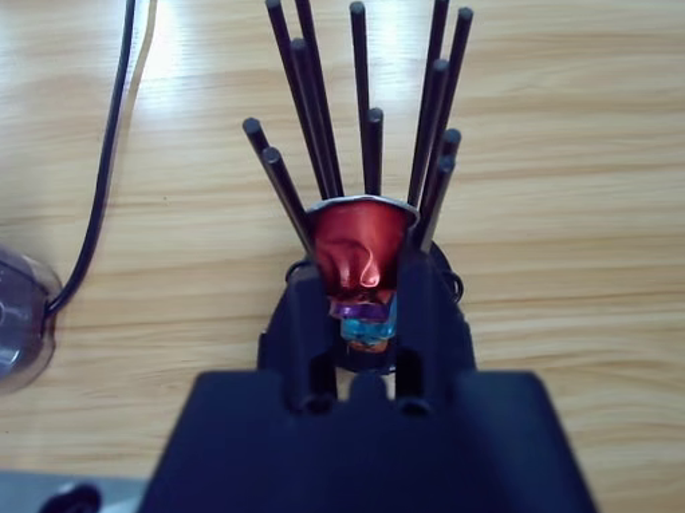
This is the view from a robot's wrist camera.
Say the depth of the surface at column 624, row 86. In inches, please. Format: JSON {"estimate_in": 12.8}
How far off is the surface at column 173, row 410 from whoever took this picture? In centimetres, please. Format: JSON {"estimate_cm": 25.8}
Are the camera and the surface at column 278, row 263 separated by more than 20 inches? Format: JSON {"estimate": false}
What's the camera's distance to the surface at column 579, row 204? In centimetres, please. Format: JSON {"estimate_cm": 29.3}
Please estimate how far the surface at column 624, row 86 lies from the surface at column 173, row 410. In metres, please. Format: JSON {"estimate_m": 0.426}
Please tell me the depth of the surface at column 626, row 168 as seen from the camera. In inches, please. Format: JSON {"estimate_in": 11.8}
